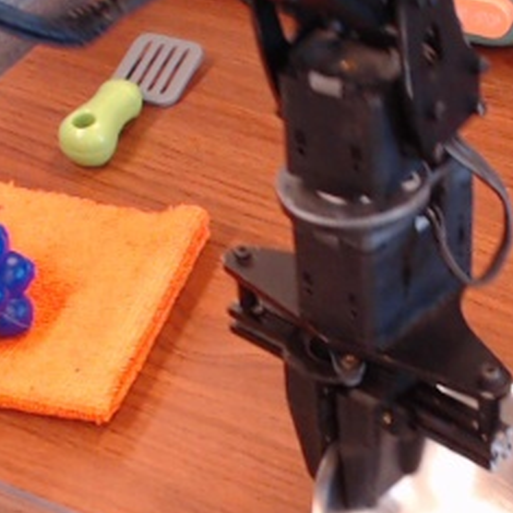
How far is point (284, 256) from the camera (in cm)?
39.5
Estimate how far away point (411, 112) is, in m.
0.319
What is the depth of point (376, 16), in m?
0.292
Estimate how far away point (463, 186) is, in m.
0.365
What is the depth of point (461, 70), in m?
0.335
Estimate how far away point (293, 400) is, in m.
0.393
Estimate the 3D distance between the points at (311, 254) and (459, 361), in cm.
4.9
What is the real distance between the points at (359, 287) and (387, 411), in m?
0.040
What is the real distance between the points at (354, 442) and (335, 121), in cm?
10.2
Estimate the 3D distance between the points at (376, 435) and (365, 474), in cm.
2.0
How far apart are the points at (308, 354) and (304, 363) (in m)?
0.003
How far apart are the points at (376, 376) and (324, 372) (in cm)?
2.0
